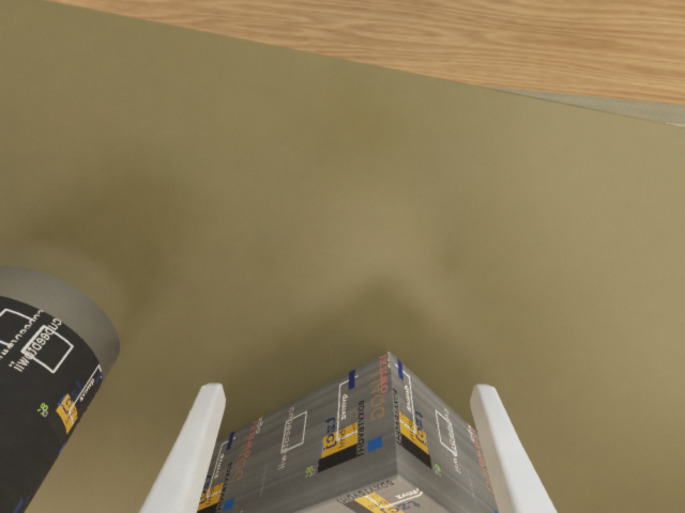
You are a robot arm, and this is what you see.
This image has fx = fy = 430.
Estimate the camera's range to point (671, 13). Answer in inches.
30.6 inches
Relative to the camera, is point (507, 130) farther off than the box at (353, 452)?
No
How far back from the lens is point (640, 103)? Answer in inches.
5.4 inches
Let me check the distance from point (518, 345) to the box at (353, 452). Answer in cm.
7.6 centimetres
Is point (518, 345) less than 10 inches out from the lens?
Yes
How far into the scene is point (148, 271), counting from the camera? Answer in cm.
15.5 centimetres
